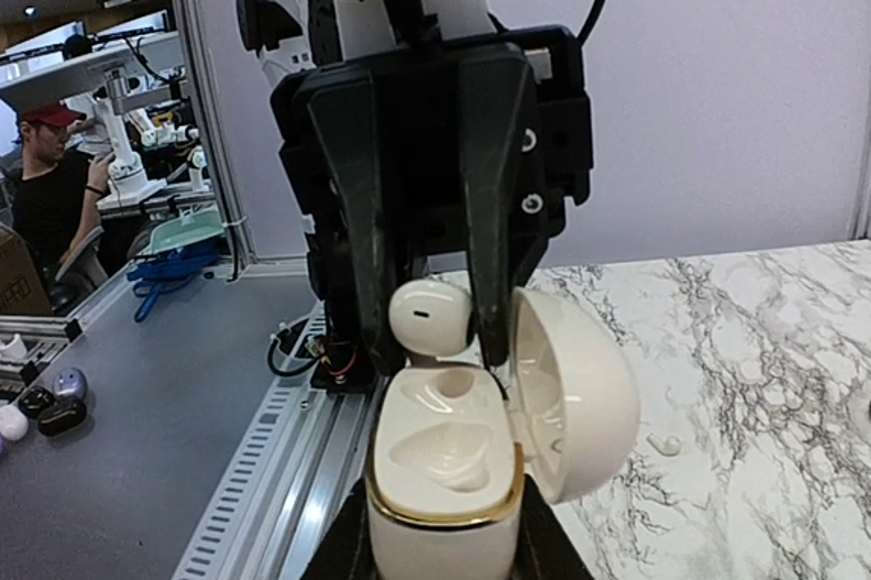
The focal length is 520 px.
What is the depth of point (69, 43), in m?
2.995
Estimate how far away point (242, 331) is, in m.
0.630
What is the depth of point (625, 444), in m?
0.076
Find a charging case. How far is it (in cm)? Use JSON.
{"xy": [457, 450], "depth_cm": 7.4}
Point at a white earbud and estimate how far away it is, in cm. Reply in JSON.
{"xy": [430, 313], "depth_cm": 10.0}
